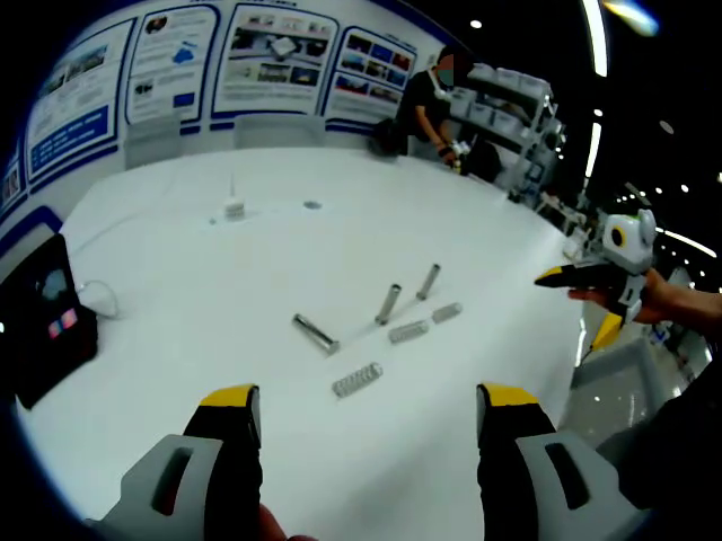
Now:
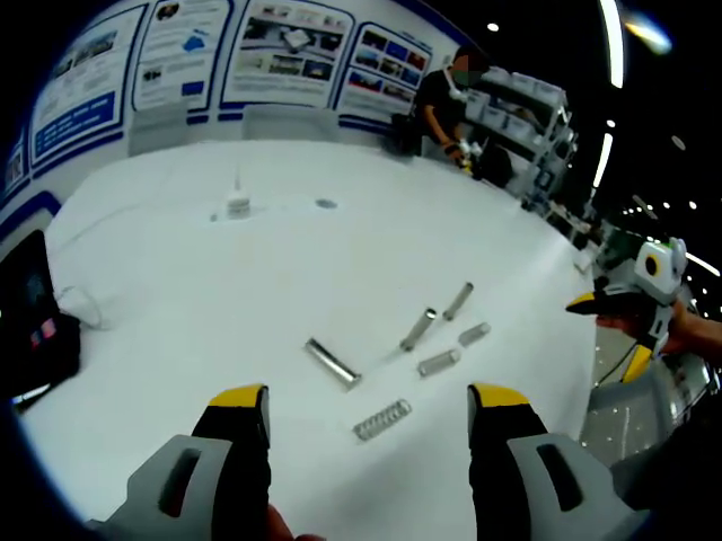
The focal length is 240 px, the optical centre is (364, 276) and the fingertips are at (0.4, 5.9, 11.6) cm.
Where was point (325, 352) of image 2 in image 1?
[308, 326]
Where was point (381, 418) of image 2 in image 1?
[356, 378]
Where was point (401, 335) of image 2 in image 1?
[376, 311]
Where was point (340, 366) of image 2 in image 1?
[320, 336]
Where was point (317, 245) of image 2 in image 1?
[306, 240]
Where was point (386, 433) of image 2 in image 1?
[360, 392]
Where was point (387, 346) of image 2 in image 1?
[364, 320]
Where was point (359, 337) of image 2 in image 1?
[338, 313]
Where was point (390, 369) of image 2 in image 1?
[366, 339]
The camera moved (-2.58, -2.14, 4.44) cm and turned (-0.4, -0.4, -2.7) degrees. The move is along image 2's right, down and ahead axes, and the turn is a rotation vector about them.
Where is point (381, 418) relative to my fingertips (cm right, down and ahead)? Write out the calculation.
Match in image 1: (356, 378)
Lens distortion: too large to triangulate
Depth by eye ≈ 17.9 cm
Right of the camera ≈ 1.5 cm
Down from the camera ≈ 12.2 cm
From the fingertips = (right, down, depth) − fingertips = (1.5, 12.2, 17.9) − (0.4, 5.9, 11.6) = (1.1, 6.3, 6.3) cm
Is that point where the fingertips would close? no
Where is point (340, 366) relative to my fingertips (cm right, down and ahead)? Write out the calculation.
Match in image 1: (320, 336)
Lens distortion: too large to triangulate
Depth by eye ≈ 20.0 cm
Right of the camera ≈ -2.2 cm
Down from the camera ≈ 8.0 cm
From the fingertips = (right, down, depth) − fingertips = (-2.2, 8.0, 20.0) − (0.4, 5.9, 11.6) = (-2.6, 2.1, 8.4) cm
Is that point where the fingertips would close? no
